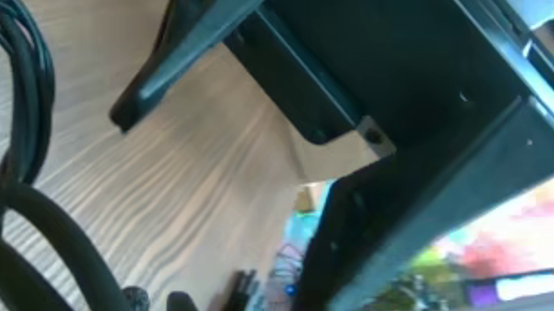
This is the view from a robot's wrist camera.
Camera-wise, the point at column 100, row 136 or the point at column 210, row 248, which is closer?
the point at column 100, row 136
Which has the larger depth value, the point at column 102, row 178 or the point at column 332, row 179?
the point at column 332, row 179
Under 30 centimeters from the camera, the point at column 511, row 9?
yep
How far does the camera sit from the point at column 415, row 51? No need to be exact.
16 centimeters
